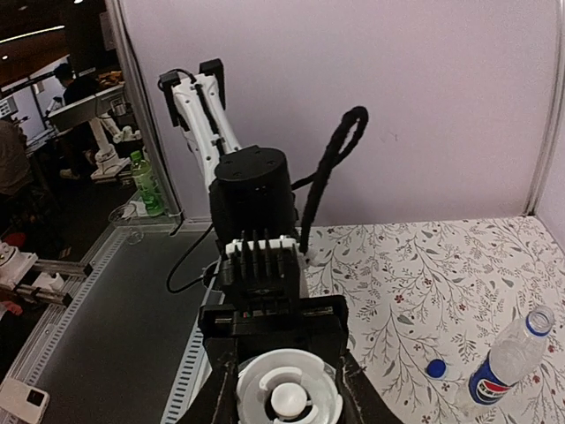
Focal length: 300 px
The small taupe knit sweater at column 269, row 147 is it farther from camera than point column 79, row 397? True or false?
This photo doesn't show any small taupe knit sweater.
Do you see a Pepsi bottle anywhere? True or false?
true
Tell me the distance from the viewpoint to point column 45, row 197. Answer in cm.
257.7 centimeters
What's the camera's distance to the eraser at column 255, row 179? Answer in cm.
I can't spot any eraser.
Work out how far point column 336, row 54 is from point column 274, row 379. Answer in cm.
61.0 centimeters
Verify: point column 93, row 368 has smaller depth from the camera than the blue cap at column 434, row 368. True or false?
false
